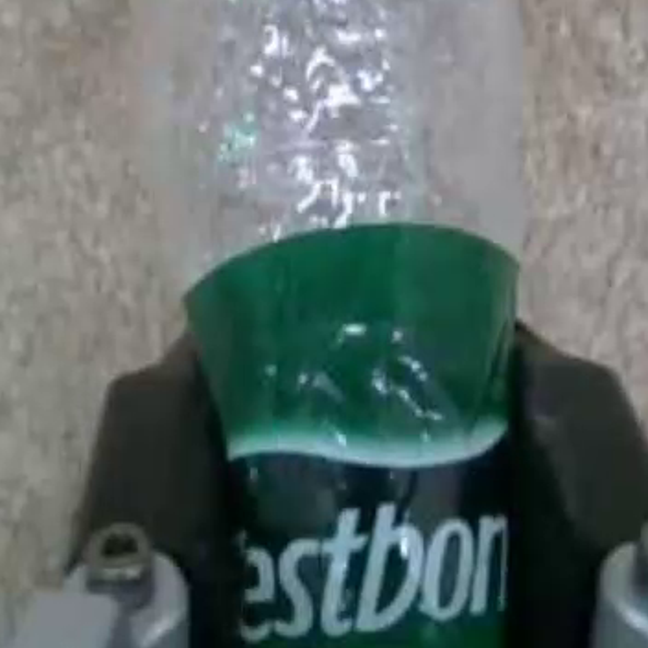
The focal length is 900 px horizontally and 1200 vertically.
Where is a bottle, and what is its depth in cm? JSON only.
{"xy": [328, 32], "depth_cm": 10.8}
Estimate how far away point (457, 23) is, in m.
0.11
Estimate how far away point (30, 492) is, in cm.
14.3
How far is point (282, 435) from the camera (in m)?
0.10
